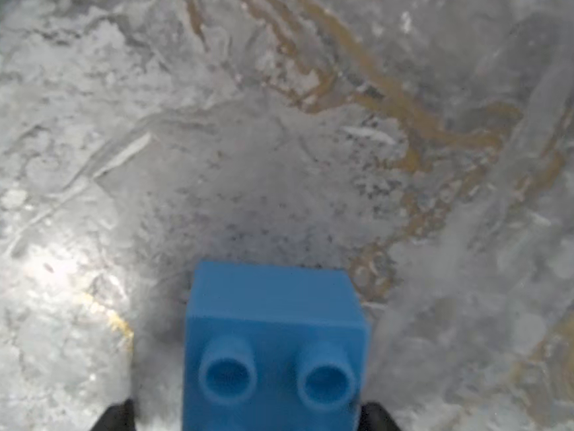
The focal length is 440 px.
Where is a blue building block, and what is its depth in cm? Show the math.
Pixel: (277, 326)
Edges: (183, 422), (354, 430)
Size in the image = √((354 − 183)² + (430 − 422)²) = 171 px
Actual size ≈ 3.0 cm
Depth = focal length × actual size ÷ size in the image = 440 × 3.0 ÷ 171 = 7.7 cm
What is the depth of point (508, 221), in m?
0.091
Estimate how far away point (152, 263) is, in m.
0.093
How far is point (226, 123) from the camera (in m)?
0.086
